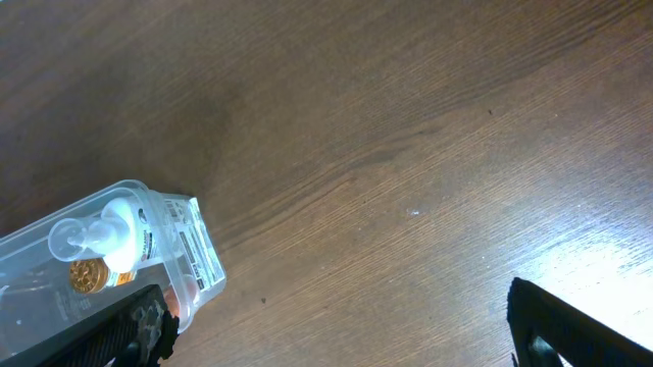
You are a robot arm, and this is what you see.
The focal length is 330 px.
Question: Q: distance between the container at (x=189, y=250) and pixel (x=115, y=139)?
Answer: 0.184 m

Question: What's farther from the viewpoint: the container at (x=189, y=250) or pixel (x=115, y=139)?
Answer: pixel (x=115, y=139)

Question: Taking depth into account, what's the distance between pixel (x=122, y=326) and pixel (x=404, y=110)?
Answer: 0.311 m

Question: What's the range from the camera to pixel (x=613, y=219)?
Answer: 0.305 m

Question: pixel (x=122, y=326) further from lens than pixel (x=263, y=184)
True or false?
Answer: false

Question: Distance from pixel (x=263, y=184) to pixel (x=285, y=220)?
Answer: 0.046 m

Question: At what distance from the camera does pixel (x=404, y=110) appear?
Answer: 0.337 m

